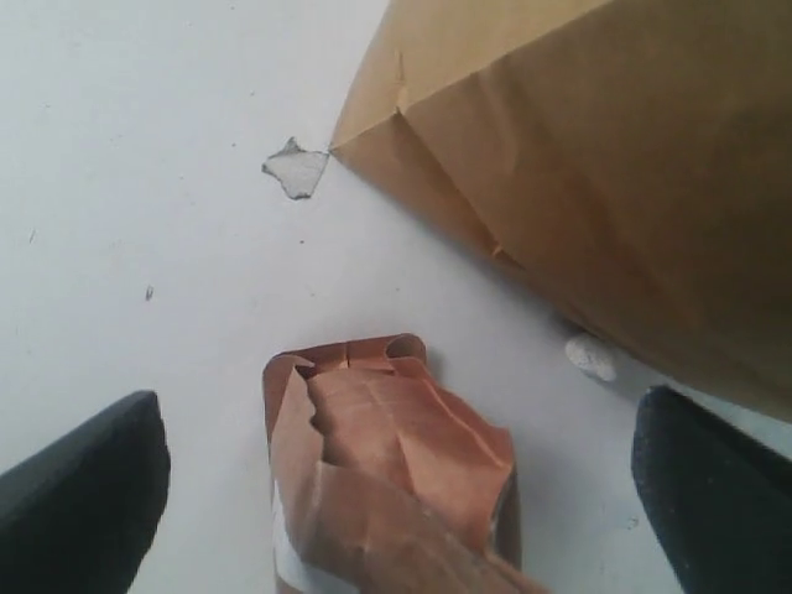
Q1. Should the hand be moved left or right to match up with the small torn scrap at (298, 167)?
A1. left

Q2. Homework: in the wrist camera image, how far above or below the gripper axis is the small torn scrap at (298, 167) in cm? A rough figure will do. Number only. Positive means up.
A2. +3

Q3. the depth at the small torn scrap at (298, 167) in cm? A rough figure will do. Number only.
A3. 23

